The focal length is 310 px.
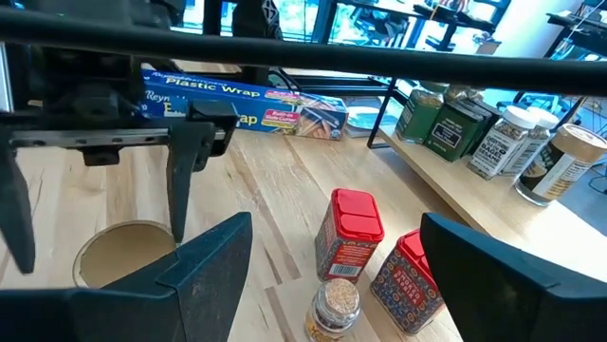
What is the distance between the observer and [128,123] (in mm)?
206

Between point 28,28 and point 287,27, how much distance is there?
3473mm

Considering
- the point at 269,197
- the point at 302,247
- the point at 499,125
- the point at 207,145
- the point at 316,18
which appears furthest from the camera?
the point at 316,18

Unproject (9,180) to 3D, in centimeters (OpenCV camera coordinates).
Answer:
(-15.5, 0.4, 15.8)

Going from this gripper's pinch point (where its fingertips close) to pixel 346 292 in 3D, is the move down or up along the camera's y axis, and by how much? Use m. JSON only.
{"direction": "down", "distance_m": 0.082}

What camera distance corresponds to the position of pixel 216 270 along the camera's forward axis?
0.248 ft

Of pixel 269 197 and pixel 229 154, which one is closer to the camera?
pixel 269 197

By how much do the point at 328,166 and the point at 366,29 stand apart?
3.34m

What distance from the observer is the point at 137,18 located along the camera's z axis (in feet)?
0.56

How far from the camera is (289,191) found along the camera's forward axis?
16.80 inches

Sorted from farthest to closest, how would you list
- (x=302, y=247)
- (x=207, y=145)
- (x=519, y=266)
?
(x=302, y=247) > (x=207, y=145) > (x=519, y=266)

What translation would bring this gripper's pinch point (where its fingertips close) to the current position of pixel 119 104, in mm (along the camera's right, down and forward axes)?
(-134, -63, 90)

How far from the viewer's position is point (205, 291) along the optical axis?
2.74 inches

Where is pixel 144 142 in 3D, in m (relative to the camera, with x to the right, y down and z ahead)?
(-0.117, -0.022, 0.217)

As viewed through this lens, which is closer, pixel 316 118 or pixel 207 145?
pixel 207 145

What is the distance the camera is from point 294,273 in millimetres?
329

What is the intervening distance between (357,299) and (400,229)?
0.19m

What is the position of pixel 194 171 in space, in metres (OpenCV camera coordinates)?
(-0.091, -0.001, 0.246)

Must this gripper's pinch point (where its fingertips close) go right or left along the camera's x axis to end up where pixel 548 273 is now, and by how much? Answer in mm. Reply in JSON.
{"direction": "right", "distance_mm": 39}

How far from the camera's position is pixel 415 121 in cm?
49.3

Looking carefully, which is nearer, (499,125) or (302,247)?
(302,247)

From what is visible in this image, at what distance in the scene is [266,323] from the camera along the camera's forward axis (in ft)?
0.92

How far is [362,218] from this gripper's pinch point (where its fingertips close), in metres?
0.20

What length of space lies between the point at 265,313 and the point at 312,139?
32.4 centimetres

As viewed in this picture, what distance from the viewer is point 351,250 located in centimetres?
29.2

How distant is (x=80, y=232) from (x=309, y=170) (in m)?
0.29

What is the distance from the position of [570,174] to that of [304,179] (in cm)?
36.9
